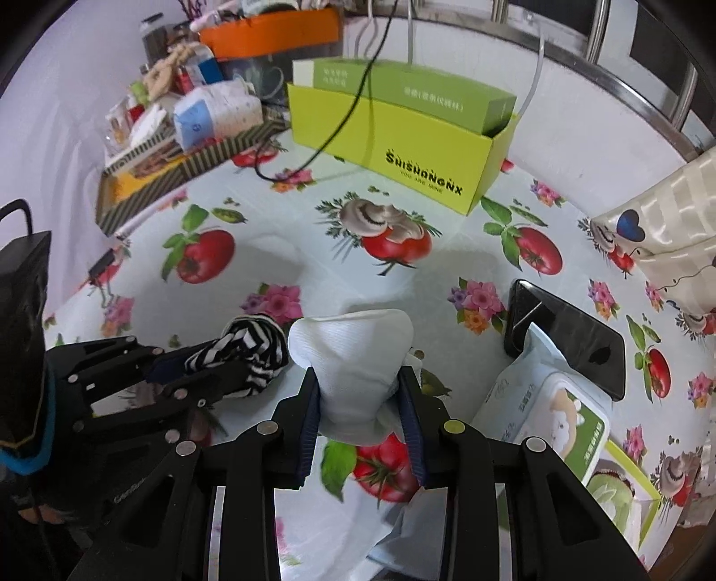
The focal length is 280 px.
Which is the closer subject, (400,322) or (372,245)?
(400,322)

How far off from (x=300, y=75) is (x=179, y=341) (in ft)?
1.067

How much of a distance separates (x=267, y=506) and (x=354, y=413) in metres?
0.057

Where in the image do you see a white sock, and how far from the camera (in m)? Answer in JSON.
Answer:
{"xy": [354, 358], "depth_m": 0.108}

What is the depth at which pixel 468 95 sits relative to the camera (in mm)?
170

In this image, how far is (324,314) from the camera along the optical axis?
0.210m

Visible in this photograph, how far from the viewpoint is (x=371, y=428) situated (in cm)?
10.8

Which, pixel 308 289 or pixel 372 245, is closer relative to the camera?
pixel 308 289

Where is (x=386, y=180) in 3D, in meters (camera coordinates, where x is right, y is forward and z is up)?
(0.034, 0.297, 0.144)

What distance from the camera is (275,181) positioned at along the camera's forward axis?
294 millimetres

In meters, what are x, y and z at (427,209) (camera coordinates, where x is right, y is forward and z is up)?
(0.074, 0.273, 0.100)

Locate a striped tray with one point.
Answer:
(179, 161)

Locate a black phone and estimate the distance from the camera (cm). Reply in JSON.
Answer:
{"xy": [568, 335], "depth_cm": 19.4}

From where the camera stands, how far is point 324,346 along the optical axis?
0.115 metres

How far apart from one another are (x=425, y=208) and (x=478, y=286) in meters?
0.104

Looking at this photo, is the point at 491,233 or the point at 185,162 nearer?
the point at 491,233

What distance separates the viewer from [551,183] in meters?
0.307

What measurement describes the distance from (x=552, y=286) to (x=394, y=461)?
227 millimetres

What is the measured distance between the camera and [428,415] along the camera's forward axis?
85 mm

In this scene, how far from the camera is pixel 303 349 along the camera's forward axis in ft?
0.390
